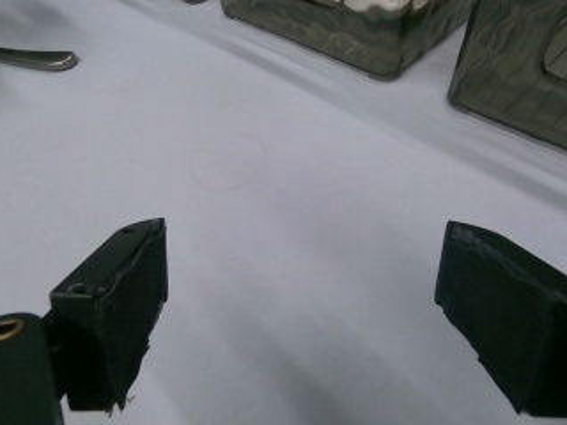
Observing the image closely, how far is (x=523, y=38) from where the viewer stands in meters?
0.16

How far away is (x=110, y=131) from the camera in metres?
0.21

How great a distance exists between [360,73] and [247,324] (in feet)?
0.52

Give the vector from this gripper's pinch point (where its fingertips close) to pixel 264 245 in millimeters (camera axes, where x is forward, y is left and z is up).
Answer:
(48, 11, -7)

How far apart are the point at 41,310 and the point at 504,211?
0.626 feet

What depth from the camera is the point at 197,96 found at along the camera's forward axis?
227mm

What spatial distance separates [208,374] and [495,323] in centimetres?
9.2

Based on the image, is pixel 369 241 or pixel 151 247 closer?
pixel 151 247

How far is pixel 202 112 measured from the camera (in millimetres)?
217

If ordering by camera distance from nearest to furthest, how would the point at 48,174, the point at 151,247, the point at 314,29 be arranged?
1. the point at 151,247
2. the point at 48,174
3. the point at 314,29

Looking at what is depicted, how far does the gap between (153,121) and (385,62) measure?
0.434 ft

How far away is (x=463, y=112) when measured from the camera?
0.20 m

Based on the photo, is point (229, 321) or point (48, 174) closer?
point (229, 321)

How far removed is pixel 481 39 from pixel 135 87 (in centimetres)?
19.2

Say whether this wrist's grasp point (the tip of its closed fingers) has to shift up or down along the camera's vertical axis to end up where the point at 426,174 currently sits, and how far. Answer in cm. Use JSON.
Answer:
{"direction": "up", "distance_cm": 2.4}

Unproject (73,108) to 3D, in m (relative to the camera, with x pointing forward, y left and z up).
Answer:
(0.233, 0.131, 0.065)

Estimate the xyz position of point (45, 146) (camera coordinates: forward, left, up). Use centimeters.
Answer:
(21.4, 13.8, 3.8)

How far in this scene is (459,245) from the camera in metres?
0.09

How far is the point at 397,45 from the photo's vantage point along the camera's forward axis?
200mm

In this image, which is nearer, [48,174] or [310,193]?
[310,193]

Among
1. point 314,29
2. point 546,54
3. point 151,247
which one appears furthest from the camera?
point 314,29

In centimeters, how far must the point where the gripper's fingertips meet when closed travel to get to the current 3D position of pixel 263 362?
5.0

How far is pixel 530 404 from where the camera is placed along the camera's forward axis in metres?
0.07

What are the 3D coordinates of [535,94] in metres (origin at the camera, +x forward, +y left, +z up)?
(0.168, -0.107, 0.050)

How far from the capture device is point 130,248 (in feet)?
0.25

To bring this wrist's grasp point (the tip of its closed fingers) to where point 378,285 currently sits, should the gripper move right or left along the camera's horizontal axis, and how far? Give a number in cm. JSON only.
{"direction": "right", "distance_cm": 3.2}
